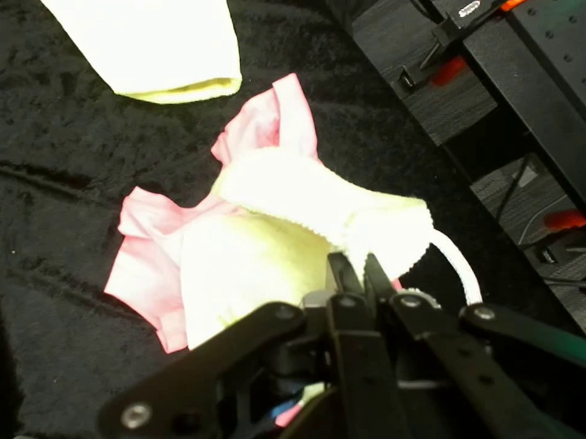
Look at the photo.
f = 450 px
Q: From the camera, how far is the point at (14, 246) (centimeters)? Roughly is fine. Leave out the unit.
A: 43
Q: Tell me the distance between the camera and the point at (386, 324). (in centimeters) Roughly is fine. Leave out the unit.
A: 13
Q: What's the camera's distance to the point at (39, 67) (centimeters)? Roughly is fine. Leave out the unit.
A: 46
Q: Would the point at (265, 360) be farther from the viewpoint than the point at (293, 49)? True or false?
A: False.
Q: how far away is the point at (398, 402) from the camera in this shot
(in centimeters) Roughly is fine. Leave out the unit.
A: 8
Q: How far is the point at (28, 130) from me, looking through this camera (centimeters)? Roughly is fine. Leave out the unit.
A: 45
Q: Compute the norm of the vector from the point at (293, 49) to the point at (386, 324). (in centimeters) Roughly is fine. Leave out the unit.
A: 40
